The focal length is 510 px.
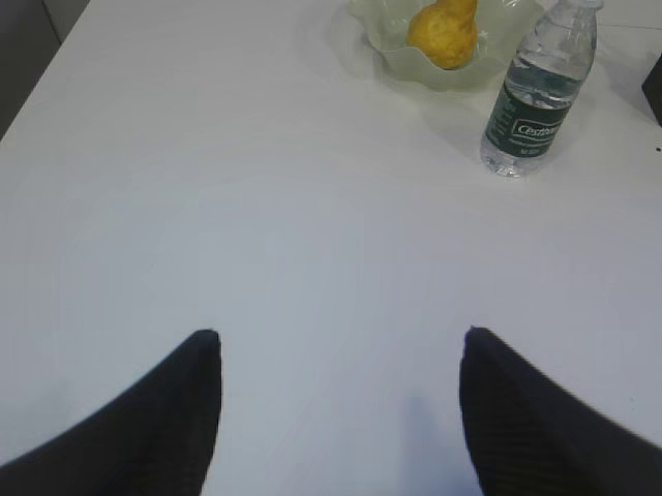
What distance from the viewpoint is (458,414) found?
0.311 m

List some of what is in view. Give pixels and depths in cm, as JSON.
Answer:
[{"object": "pear", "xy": [447, 31], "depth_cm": 47.9}]

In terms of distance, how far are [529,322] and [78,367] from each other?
0.959 feet

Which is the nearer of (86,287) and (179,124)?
(86,287)

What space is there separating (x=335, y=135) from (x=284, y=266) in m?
0.143

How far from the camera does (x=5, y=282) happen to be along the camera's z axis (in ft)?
1.105

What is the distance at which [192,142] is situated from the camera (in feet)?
1.406

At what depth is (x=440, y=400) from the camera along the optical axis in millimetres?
315

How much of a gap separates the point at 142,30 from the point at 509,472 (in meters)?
0.539

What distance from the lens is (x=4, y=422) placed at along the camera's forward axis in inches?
11.26

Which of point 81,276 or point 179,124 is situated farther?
point 179,124

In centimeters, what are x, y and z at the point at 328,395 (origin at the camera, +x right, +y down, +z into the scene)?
(-0.1, 10.0, 31.1)

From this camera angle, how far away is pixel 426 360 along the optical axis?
1.082 ft

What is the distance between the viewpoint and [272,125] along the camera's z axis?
44.9 centimetres

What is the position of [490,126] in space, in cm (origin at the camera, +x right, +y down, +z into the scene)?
(13.0, -8.5, 41.5)

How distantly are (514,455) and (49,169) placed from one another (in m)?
0.406

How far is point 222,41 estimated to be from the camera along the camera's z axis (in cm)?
51.7
